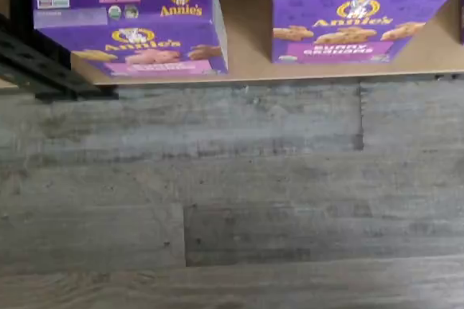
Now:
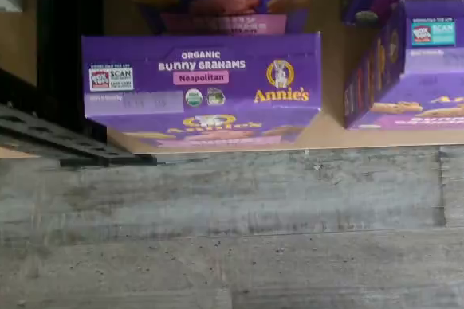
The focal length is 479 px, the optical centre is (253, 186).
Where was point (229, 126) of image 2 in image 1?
[153, 44]
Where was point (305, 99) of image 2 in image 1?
[199, 14]
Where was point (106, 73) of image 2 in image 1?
out of view
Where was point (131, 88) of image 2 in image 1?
[67, 5]
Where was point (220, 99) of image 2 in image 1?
[134, 14]
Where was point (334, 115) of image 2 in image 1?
[264, 52]
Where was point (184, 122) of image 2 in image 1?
[113, 36]
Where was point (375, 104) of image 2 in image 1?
[274, 30]
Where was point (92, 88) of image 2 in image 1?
[39, 6]
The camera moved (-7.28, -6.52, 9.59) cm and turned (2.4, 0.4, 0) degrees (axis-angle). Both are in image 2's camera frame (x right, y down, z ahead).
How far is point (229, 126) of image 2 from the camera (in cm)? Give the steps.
Match in image 1: (153, 44)
Lens distortion: small
Corrected for the turn = (153, 44) rotated by (-2.4, -0.4, 0) degrees = (151, 65)
Disparity in x = 151 - 229 = -78 px
Pixels from centre = 151 - 253 = -102 px
Depth = (focal length * move right - pixels from centre * move ahead) / disparity = (479 * (-7.28) - (-102) * 9.59) / (-78) = (-3487.12 - (-978.18)) / (-78) = -2508.94 / (-78) = 32.2 cm
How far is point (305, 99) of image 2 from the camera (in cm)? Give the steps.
Match in image 1: (199, 14)
Lens distortion: small
Corrected for the turn = (199, 14) rotated by (-2.4, -0.4, 0) degrees = (196, 36)
Disparity in x = 196 - 305 = -109 px
Pixels from centre = 196 - 253 = -57 px
Depth = (focal length * move right - pixels from centre * move ahead) / disparity = (479 * (-7.28) - (-57) * 9.59) / (-109) = (-3487.12 - (-546.63)) / (-109) = -2940.49 / (-109) = 27.0 cm
